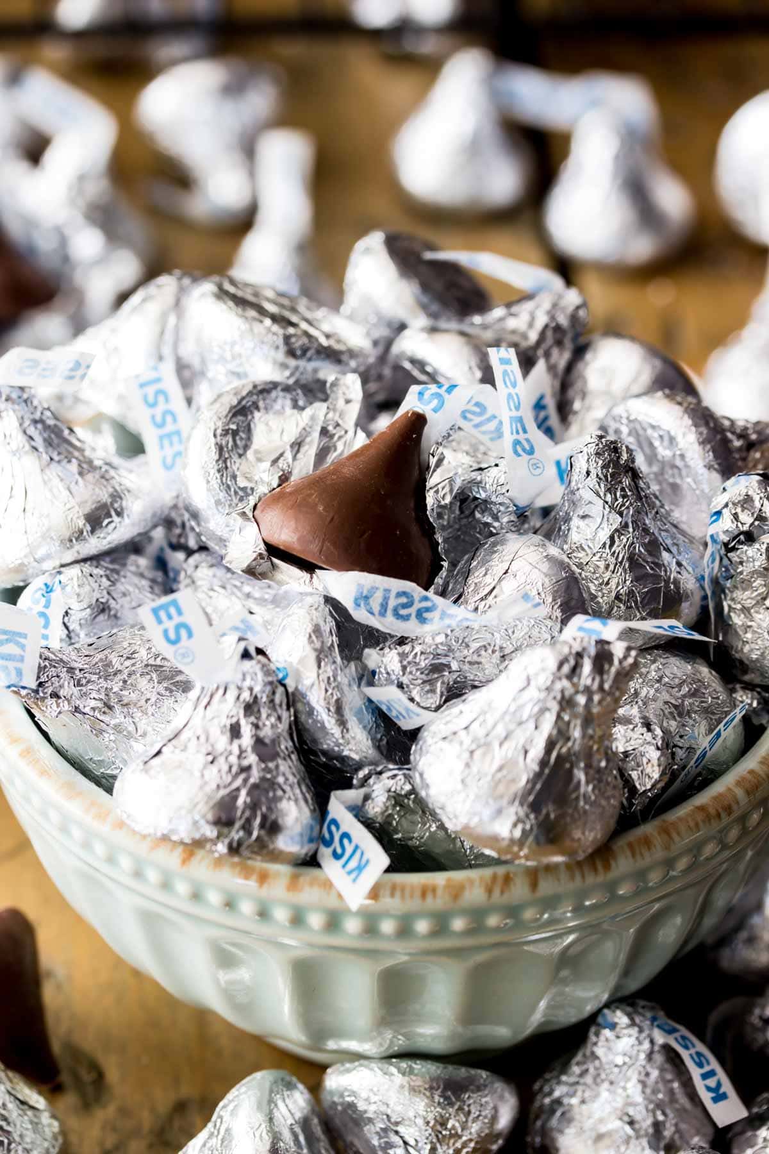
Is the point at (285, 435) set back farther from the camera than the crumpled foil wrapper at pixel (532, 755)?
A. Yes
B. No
A

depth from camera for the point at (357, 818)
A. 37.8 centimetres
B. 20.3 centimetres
B

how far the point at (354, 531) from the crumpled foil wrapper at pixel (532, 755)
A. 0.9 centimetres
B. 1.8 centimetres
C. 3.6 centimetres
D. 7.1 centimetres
C

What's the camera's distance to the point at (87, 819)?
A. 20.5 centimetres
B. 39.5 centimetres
A

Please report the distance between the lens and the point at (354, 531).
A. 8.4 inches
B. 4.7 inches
A

